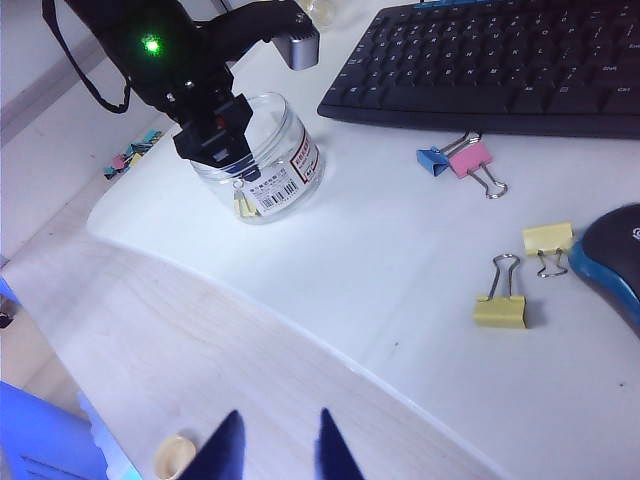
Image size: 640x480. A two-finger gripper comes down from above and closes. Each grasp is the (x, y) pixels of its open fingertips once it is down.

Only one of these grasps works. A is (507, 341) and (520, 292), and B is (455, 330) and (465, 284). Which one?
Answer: A

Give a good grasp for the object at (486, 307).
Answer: [[497, 346], [505, 285]]

